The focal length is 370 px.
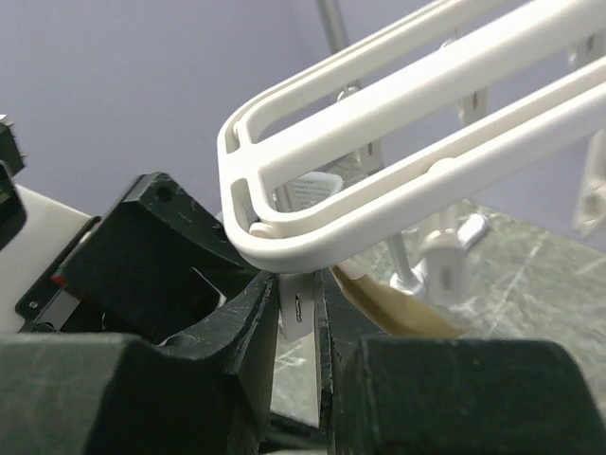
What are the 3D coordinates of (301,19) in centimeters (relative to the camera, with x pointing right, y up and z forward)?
(-1.9, 45.4, 81.6)

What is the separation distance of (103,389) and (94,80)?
787 mm

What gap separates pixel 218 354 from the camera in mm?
62

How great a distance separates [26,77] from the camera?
0.616 m

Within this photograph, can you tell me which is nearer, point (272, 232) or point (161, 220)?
point (272, 232)

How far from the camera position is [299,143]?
0.150 m

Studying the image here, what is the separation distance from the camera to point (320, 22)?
0.770 m

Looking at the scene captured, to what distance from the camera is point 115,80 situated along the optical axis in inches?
26.97

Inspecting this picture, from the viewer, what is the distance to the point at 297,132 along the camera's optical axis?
15.8 centimetres

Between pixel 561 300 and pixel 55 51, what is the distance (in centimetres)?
89.1

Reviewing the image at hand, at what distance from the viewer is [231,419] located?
65 millimetres

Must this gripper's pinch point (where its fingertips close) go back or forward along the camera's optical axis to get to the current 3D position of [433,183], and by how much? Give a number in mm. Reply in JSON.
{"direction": "back", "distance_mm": 39}

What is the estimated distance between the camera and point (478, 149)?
113mm

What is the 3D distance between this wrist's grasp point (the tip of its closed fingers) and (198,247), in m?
0.055

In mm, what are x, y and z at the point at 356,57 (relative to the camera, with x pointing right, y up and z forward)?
(22, 81, 178)

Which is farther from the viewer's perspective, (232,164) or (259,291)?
(232,164)

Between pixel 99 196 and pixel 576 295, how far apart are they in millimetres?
844

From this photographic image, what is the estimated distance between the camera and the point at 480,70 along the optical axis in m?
0.145

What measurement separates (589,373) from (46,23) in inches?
37.08

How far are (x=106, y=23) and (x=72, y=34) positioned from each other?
0.194ft

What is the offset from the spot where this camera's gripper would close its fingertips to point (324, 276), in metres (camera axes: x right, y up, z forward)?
(0.010, 0.001, -0.023)

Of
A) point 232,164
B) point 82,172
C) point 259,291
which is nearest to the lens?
point 259,291

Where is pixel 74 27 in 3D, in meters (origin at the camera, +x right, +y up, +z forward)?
(-0.400, 0.337, 0.625)

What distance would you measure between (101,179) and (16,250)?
0.654 metres

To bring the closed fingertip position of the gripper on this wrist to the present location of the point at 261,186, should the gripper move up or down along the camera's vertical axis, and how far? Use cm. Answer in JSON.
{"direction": "up", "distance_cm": 3.4}

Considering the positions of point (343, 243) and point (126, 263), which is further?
point (126, 263)

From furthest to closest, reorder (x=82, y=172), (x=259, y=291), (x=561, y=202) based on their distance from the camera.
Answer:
(x=82, y=172), (x=561, y=202), (x=259, y=291)
